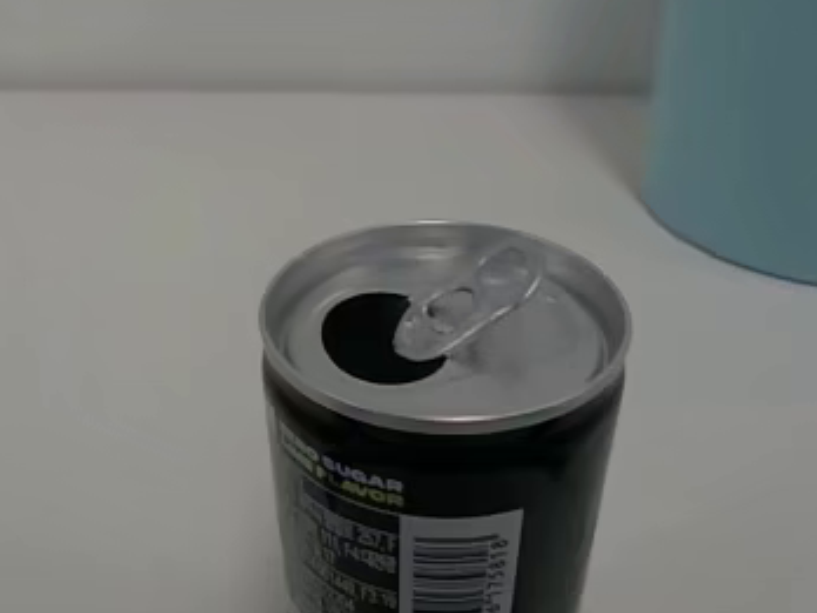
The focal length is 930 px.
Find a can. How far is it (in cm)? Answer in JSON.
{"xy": [442, 445], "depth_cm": 11.3}
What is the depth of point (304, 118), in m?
0.463
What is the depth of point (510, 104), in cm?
48.5
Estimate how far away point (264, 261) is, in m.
0.349
